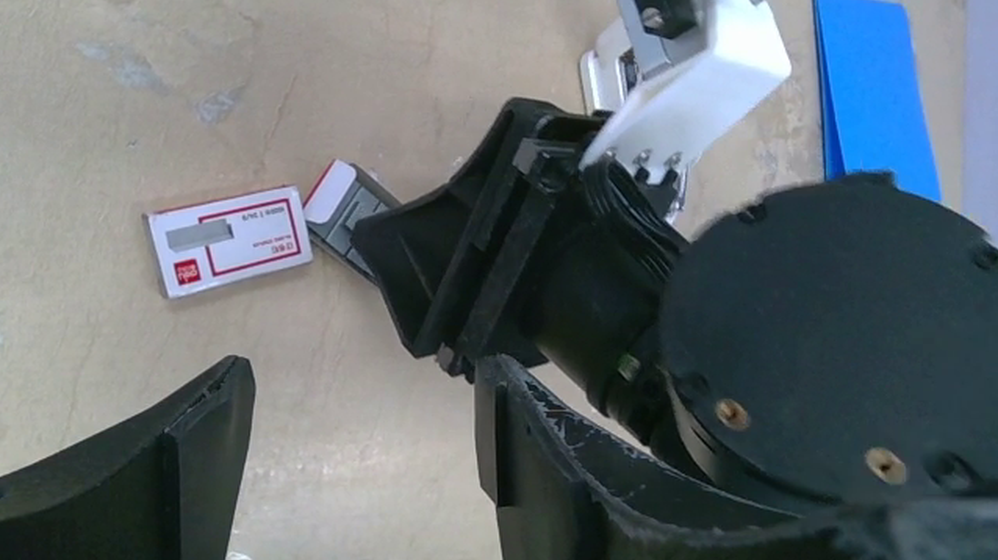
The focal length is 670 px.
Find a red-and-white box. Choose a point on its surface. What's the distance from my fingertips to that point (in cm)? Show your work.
Where the fingertips would meet: at (371, 370), depth ≈ 14.8 cm
Red-and-white box: at (229, 241), depth ≈ 29.7 cm
Forward = object depth - fingertip depth = 29.7 - 14.8 = 14.9 cm
Right of the fingertips ≈ -7.1 cm
Down from the fingertips ≈ -3.2 cm
Total distance = √(forward² + right² + down²) = √(14.9² + (-7.1)² + (-3.2)²) = 16.8 cm
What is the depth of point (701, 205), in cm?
48.5
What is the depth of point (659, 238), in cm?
20.3
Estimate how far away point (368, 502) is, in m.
0.35
